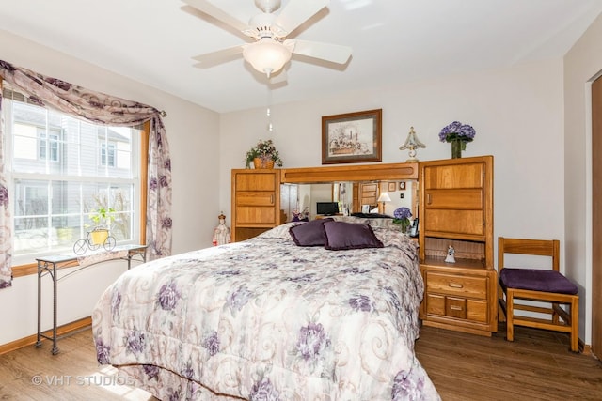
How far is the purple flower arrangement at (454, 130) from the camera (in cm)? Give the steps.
Edges: (438, 133), (476, 132)
Physical size ≈ 36.4 cm
Size in pixels = √((476 − 438)² + (133 − 132)²) = 38 px
Focal length ≈ 300 px
Distance from the camera = focal length × physical size / size in pixels = 300 × 36.4 / 38 = 287.4 cm
